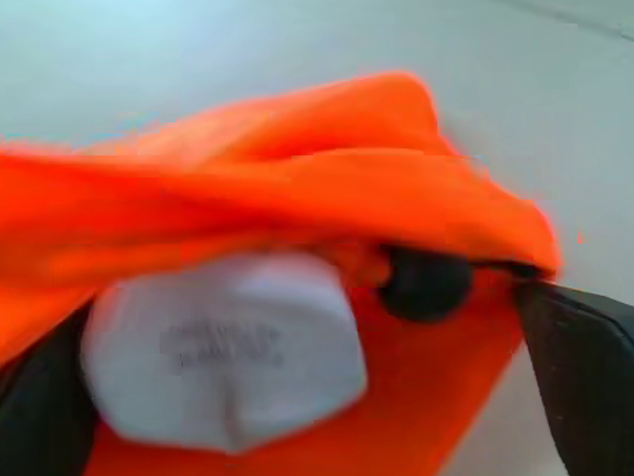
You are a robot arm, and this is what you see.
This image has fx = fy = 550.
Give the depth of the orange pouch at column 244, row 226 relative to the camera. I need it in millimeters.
Somewhere near 78 mm.
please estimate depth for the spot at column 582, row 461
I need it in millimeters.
Depth: 79 mm.
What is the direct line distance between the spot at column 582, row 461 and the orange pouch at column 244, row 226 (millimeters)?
Looks like 59 mm.
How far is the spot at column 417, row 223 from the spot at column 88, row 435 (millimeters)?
They're about 62 mm apart.
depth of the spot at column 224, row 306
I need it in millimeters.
The camera is 75 mm from the spot at column 224, row 306.
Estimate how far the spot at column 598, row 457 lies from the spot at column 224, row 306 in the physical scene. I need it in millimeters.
Looks like 55 mm.
